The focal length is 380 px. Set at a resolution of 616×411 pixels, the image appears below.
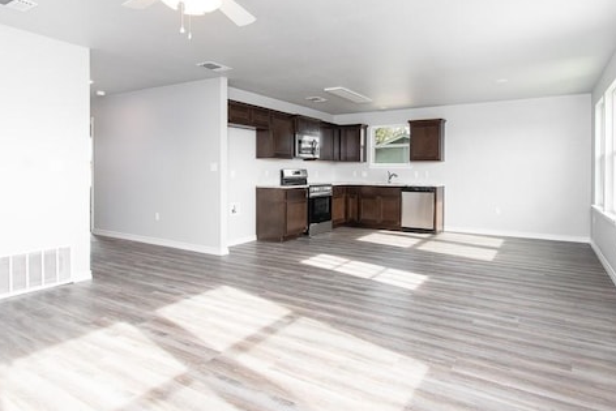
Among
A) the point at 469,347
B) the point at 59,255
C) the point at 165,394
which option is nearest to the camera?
the point at 165,394

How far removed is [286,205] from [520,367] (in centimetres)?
457

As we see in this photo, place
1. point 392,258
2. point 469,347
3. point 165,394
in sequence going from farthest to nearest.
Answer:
point 392,258 → point 469,347 → point 165,394

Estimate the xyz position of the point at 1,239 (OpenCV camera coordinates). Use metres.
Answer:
(-2.89, 0.30, 3.79)

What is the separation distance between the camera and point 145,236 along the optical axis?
650cm

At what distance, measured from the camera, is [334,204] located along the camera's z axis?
7.90 metres

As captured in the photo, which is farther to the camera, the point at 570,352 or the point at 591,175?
the point at 591,175

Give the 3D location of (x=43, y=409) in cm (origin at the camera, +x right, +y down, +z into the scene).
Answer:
(-133, 102, 207)

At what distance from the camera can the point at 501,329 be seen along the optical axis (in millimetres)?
2868

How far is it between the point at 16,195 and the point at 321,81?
385cm

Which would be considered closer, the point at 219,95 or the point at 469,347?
the point at 469,347

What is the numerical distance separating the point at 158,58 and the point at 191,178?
1887mm

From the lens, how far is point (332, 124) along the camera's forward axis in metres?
8.23

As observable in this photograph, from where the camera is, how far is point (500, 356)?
2.45 m

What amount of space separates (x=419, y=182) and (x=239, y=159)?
12.4 ft

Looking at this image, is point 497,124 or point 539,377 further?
point 497,124

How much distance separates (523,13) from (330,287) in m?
3.08

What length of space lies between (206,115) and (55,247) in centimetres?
253

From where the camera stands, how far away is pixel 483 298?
3.56m

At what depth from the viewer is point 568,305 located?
10.9ft

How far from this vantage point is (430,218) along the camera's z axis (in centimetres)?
714

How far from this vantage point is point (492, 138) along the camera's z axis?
272 inches

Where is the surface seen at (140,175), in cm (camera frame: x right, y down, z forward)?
(-280, -53, 649)
